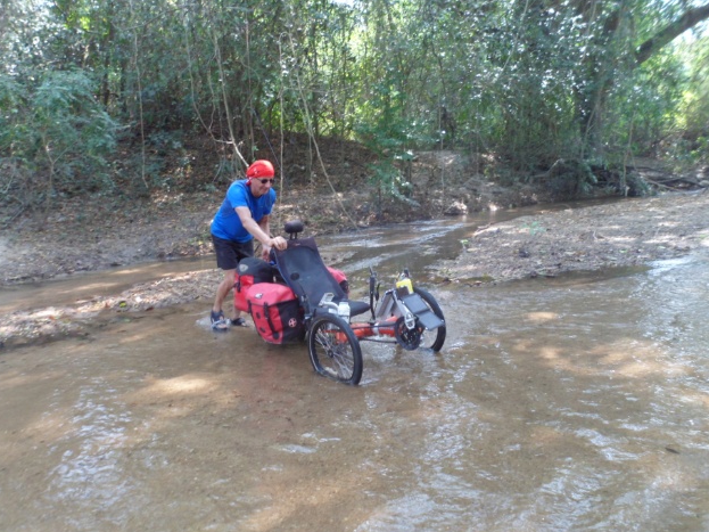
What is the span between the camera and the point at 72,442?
3434 mm

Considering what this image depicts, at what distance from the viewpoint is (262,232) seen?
5.01 m

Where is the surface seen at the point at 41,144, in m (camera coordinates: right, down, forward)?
(-6.21, -2.42, 10.97)

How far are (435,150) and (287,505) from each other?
619 inches

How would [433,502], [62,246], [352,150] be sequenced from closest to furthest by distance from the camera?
[433,502] → [62,246] → [352,150]

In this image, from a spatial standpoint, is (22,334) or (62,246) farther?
(62,246)

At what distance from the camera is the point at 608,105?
1365 centimetres

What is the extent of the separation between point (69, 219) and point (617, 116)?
1341 centimetres

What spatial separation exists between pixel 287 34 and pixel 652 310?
823 cm

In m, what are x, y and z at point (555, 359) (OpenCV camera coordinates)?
(1.61, 0.74, 4.35)

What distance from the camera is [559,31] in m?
12.2

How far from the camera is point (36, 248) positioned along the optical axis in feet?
34.4

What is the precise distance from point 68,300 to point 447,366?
219 inches

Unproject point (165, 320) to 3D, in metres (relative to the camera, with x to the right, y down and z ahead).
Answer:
(-2.14, 0.62, 6.23)

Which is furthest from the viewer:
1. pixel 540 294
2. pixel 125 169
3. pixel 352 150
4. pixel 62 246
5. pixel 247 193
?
pixel 352 150

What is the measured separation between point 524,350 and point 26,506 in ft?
11.9

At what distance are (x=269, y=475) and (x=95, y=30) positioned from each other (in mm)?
12729

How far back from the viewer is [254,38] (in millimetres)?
11886

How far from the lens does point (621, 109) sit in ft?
45.2

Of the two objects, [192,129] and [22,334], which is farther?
[192,129]

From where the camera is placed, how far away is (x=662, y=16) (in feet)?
39.6

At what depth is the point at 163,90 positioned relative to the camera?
14.0 m

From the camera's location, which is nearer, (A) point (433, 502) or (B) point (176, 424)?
(A) point (433, 502)
